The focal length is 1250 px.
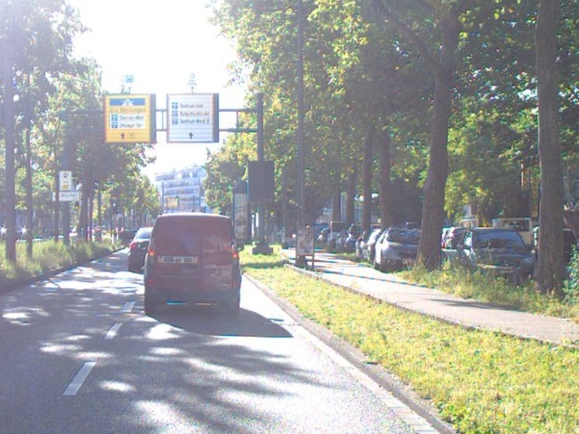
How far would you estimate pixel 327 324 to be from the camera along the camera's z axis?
18.7 m

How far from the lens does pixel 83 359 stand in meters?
14.4

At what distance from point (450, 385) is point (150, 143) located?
5490cm

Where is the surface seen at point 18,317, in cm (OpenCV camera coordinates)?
(-470, 166, 2134)

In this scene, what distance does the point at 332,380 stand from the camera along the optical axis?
12765mm

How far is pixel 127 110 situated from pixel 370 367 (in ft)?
154

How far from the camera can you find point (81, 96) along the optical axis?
54.6 metres

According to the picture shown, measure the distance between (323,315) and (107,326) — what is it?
345 centimetres

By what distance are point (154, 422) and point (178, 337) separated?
7874 mm

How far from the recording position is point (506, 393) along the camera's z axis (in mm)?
10187

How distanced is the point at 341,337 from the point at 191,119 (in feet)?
143

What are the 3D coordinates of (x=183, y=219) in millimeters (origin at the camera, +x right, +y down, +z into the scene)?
(-1850, 49, 21658)

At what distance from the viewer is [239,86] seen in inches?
2798

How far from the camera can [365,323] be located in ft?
59.4

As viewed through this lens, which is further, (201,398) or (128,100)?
(128,100)

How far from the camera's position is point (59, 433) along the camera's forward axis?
30.2 feet

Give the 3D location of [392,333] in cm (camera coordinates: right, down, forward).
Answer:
(130, 140, 1593)

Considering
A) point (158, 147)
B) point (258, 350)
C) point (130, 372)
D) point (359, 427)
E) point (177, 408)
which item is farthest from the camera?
point (158, 147)

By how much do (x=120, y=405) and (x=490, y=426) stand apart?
3455 millimetres

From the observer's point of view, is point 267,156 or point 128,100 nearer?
point 128,100

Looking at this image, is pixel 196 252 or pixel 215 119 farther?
pixel 215 119

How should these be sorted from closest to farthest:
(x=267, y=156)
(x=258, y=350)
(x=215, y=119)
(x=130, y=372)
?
(x=130, y=372)
(x=258, y=350)
(x=215, y=119)
(x=267, y=156)

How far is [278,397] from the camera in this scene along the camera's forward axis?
11.4 m
